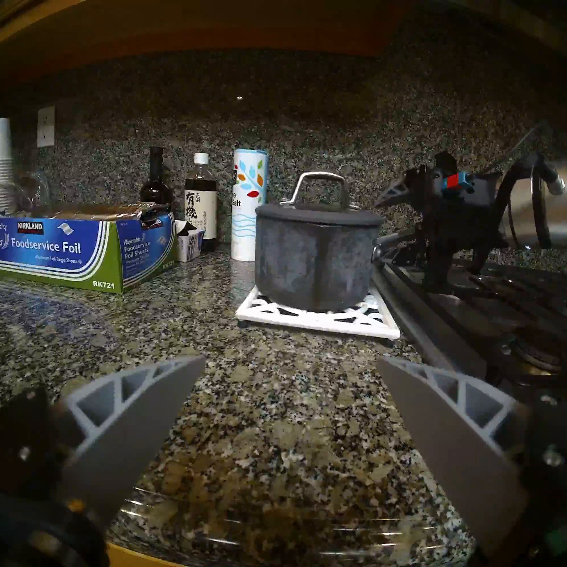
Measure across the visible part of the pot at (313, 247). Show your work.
Real size ≈ 13.2 cm
Edges: (256, 228), (371, 253)
Size in the image = √((371 - 256)² + (253 - 228)²) = 118 px
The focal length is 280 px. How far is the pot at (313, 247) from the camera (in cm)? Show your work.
Distance = focal length · real size / size in the image = 280 · 13.2 / 118 = 31.3 cm
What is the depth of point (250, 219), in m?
0.53
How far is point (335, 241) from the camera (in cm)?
28.0
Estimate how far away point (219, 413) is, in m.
0.18
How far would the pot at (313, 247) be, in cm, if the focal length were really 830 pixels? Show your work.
Distance = focal length · real size / size in the image = 830 · 13.2 / 118 = 92.8 cm
